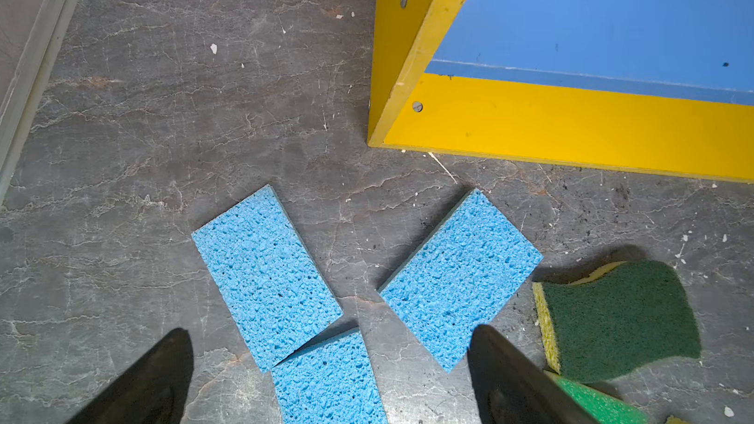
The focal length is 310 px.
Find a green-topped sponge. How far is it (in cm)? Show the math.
Position in the image: (615, 319)
Endpoints: (543, 338), (687, 302)
Size in pixels = √((687 - 543)² + (338 - 302)²) = 148 px
True size ≈ 11.4 cm
Depth = focal length × true size / size in pixels = 310 × 11.4 / 148 = 23.9 cm
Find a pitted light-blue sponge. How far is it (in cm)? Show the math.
Position in the image: (278, 296)
Endpoints: (227, 211), (303, 344)
Size in pixels = √((303 - 227)² + (344 - 211)²) = 153 px
True size ≈ 11.8 cm
Depth = focal length × true size / size in pixels = 310 × 11.8 / 153 = 23.9 cm
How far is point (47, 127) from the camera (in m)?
0.292
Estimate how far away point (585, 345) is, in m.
0.241
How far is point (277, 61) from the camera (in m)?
0.309
